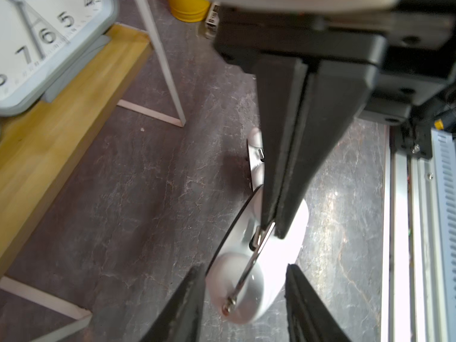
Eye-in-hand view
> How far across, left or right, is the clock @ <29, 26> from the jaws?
Left 170 mm
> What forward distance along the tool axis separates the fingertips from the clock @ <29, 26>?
125 mm
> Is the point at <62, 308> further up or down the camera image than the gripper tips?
Down
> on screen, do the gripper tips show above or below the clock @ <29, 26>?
Below
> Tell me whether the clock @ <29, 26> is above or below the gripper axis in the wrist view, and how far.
Up 105 mm
